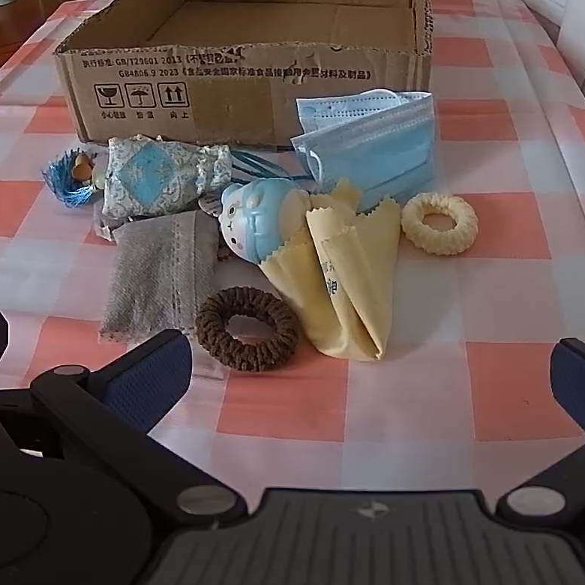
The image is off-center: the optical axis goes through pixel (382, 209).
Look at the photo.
1. What is the position of the blue face mask expressed in the camera frame? Axes: x right, y down, z forward. Answer in inches.
(0.1, -1.6, 12.5)
